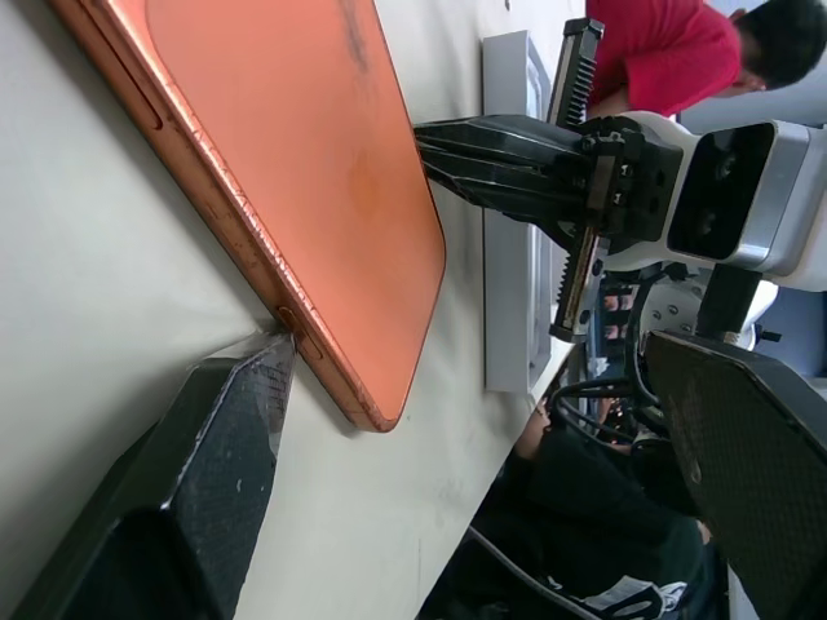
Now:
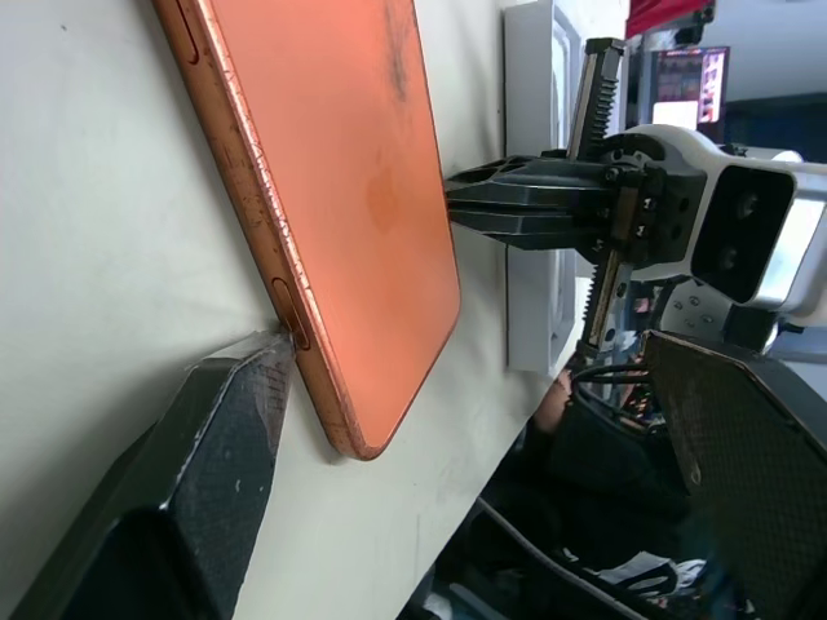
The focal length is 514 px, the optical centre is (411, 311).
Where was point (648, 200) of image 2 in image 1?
[625, 167]
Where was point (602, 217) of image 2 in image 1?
[579, 187]
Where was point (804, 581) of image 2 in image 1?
on the gripper
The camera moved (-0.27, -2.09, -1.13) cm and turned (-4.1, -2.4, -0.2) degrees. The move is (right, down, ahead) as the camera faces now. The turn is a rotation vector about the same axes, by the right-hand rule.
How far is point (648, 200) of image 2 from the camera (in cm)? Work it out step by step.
Same point in image 1: (625, 167)
Lens distortion: small
Corrected for the turn = (625, 167) rotated by (4.1, 2.4, 0.2) degrees = (657, 124)
Parallax in y = 124 - 200 = -76 px
Pixels from centre = 124 - 311 = -187 px
Depth = (focal length * move down - pixels from centre * move ahead) / parallax = (514 * (-2.09) - (-187) * (-1.13)) / (-76) = (-1074.26 - 211.31) / (-76) = -1285.57 / (-76) = 16.9 cm
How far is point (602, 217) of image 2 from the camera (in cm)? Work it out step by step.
Same point in image 1: (579, 187)
Lens distortion: small
Corrected for the turn = (579, 187) rotated by (4.1, 2.4, 0.2) degrees = (607, 146)
Parallax in y = 146 - 217 = -71 px
Pixels from centre = 146 - 311 = -165 px
Depth = (focal length * move down - pixels from centre * move ahead) / parallax = (514 * (-2.09) - (-165) * (-1.13)) / (-71) = (-1074.26 - 186.45) / (-71) = -1260.71 / (-71) = 17.8 cm
